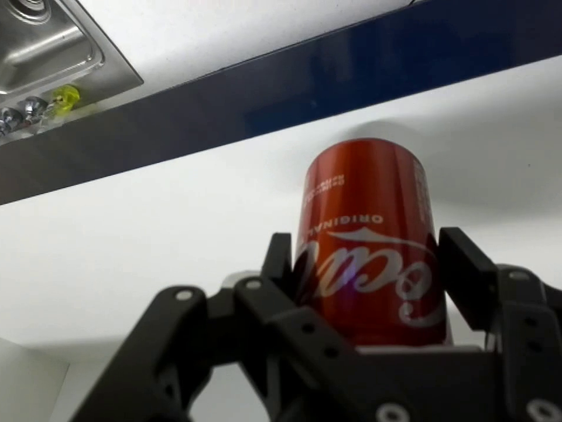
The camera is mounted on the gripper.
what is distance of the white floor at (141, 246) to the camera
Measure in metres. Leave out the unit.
0.322

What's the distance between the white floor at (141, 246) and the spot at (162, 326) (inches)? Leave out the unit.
9.1

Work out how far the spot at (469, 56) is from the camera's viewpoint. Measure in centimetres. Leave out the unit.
19.1

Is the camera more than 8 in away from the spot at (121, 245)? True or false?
true

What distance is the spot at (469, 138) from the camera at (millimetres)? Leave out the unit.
209

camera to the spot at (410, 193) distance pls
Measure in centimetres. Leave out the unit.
16.3

